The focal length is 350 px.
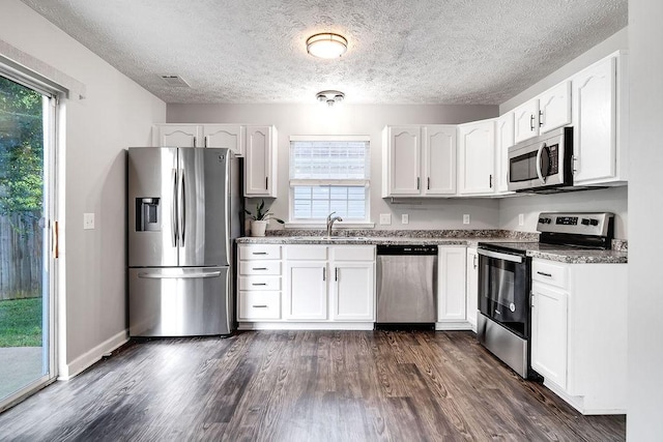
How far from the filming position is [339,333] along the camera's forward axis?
3438mm

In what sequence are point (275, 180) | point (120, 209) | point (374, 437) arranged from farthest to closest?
point (275, 180) → point (120, 209) → point (374, 437)

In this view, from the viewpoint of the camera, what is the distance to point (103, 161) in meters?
2.91

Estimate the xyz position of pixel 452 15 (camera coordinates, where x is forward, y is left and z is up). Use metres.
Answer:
(2.24, -0.78, 1.33)

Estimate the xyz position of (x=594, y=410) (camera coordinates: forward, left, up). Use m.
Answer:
(2.01, -1.52, -1.09)

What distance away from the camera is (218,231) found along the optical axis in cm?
329

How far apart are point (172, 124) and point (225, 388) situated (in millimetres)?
2791

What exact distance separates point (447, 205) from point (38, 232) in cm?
380

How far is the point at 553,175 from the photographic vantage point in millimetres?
2494

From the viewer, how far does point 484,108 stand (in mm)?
4121

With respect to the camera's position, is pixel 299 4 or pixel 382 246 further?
pixel 382 246

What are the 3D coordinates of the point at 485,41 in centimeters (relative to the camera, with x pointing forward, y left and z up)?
(259, -115, 134)

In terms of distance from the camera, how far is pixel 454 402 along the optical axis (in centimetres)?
213

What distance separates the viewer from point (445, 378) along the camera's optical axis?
2.45 m

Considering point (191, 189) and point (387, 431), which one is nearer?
point (387, 431)

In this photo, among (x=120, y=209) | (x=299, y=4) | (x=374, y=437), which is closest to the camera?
(x=374, y=437)

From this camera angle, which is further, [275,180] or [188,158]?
[275,180]

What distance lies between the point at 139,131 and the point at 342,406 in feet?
10.4

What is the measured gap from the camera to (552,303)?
2182mm

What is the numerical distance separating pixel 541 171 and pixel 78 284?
356 centimetres

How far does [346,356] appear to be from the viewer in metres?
2.84

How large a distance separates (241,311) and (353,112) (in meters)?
2.54

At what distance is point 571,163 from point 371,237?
1956 millimetres
